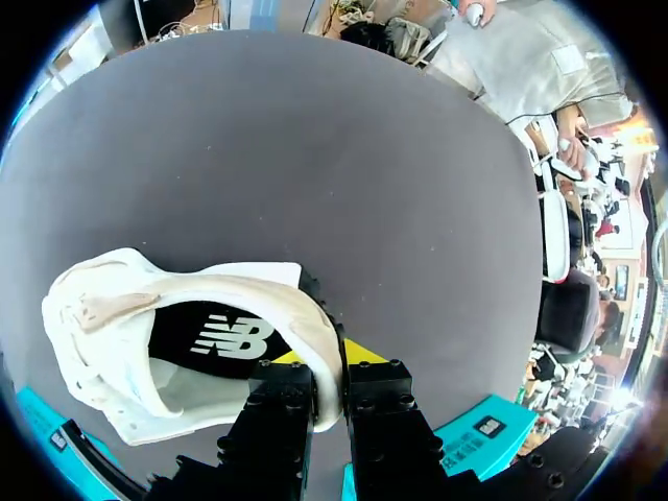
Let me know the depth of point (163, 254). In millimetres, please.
162 mm
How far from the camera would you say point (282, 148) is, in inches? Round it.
8 in
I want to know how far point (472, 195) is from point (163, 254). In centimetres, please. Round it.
41 cm
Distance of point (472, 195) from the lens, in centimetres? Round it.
29 cm
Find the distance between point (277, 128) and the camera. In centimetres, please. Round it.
20 cm
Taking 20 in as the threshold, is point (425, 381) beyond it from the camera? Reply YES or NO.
NO
